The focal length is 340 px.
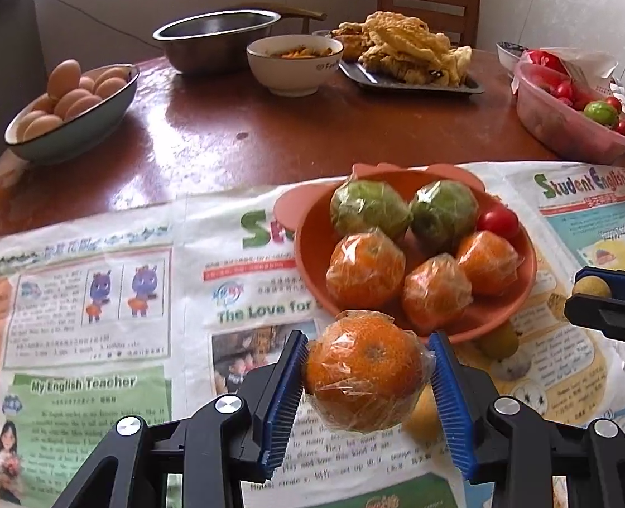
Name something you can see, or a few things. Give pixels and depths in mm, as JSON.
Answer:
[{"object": "plastic-wrapped orange", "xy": [365, 369], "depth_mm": 94}]

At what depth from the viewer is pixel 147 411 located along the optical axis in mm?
153

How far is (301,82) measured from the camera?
351 millimetres

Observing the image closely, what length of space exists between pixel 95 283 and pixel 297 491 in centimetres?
17.8

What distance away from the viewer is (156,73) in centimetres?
45.3

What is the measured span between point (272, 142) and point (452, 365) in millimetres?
270

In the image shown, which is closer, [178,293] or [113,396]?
[113,396]

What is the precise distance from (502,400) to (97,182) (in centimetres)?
34.1

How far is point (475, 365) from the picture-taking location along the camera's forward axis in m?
0.172

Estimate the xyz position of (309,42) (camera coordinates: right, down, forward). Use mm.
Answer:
(-14, -277, 394)

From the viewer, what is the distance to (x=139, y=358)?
0.565 ft

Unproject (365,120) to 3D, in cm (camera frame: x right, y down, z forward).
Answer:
(5.4, -14.4, 34.7)

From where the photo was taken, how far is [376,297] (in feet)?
0.563

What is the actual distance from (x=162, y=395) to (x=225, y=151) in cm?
22.0

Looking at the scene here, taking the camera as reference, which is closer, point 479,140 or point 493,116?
point 479,140

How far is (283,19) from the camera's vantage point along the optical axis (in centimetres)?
98.3

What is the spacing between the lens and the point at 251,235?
22.7cm

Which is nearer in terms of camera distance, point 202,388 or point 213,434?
point 213,434
